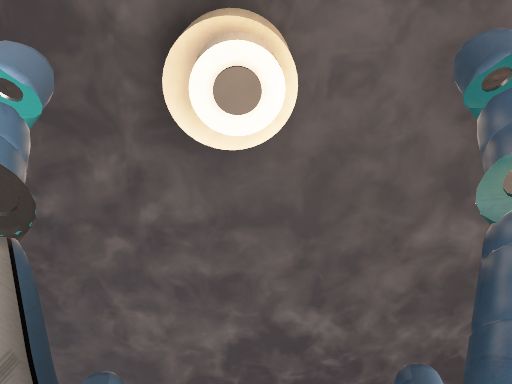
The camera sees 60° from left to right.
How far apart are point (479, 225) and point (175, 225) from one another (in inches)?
11.45

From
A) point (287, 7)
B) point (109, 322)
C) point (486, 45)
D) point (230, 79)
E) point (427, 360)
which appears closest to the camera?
point (486, 45)

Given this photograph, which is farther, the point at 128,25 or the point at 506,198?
the point at 128,25

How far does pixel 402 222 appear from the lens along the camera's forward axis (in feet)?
1.396

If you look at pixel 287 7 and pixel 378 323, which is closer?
pixel 287 7

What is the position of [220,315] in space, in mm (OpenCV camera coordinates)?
(-38, 132, 478)

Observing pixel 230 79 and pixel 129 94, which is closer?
pixel 230 79

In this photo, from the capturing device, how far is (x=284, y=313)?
478mm

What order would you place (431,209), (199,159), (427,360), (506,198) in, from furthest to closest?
(427,360) > (431,209) > (199,159) > (506,198)

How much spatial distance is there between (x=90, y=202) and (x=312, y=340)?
280 millimetres

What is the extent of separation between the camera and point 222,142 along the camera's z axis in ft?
1.103

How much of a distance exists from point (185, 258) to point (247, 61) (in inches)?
9.22

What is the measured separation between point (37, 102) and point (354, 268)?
1.323ft

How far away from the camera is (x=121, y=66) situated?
13.89 inches

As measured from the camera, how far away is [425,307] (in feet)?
1.565

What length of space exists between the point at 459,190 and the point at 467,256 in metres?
0.079

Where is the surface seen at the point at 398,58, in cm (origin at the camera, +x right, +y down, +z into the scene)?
(11.3, -10.5, 35.3)

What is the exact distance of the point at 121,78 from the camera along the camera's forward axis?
35.7cm

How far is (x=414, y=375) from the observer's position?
0.466 feet

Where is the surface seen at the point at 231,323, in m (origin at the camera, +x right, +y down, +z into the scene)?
(-0.027, 0.143, 0.484)

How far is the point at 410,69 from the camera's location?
1.171 ft

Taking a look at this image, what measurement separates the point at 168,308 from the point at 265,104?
0.279 meters

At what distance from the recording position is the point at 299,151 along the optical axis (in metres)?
0.389
